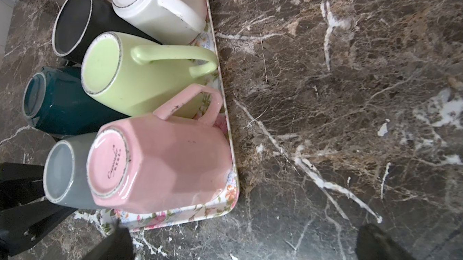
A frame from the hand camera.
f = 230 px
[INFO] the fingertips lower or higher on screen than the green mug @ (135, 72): lower
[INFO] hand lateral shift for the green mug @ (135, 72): 9.9 centimetres left
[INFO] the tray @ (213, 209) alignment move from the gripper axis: 3.4 centimetres left, then 10.6 centimetres down
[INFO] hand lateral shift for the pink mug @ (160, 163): 6.2 centimetres left
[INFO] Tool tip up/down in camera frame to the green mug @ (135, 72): up
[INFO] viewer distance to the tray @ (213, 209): 23.7 centimetres
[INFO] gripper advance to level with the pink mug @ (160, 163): 6.8 centimetres
